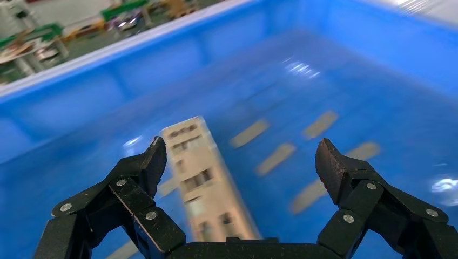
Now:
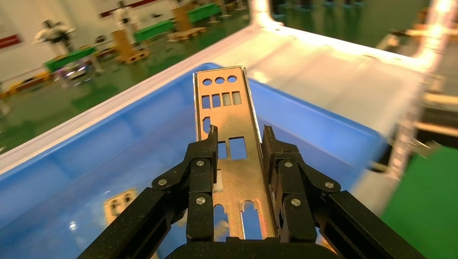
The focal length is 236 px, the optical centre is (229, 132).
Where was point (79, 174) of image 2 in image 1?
[132, 97]
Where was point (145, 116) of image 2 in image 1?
[214, 39]
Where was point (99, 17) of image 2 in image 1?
out of view
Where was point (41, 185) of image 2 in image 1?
[90, 102]
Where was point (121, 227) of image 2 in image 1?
on the gripper
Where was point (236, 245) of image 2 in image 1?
on the gripper
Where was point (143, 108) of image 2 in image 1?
[213, 27]
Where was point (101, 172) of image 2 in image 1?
[157, 99]
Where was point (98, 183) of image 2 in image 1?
[152, 110]
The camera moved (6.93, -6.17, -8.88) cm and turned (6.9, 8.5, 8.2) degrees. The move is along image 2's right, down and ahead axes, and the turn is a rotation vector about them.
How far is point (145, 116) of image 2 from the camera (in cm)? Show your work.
Match in image 1: (214, 39)
Lens distortion: small
Without the rotation = (214, 39) rotated by (-6.9, -8.5, -8.2) degrees = (169, 74)
Parallax in y = 74 - 116 = -42 px
Pixels from centre = 74 - 132 = -58 px
Depth = (focal length * move down - pixels from centre * move ahead) / parallax = (236 * (-6.17) - (-58) * (-8.88)) / (-42) = (-1456.12 - 515.04) / (-42) = -1971.16 / (-42) = 46.9 cm
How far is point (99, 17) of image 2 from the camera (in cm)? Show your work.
Match in image 1: out of view, so can't triangulate
Estimated depth ~ 339.9 cm
